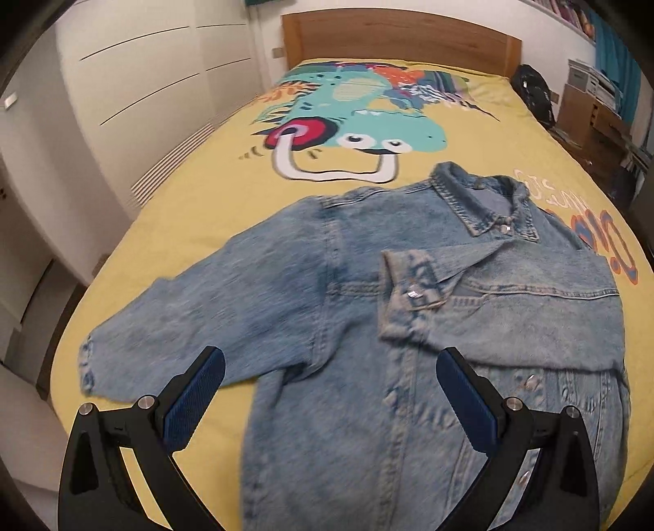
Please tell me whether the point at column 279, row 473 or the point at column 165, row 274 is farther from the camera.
The point at column 165, row 274
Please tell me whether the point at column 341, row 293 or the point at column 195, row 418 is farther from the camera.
The point at column 341, row 293
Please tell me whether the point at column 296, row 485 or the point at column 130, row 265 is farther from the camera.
The point at column 130, row 265
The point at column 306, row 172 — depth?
About 419 millimetres
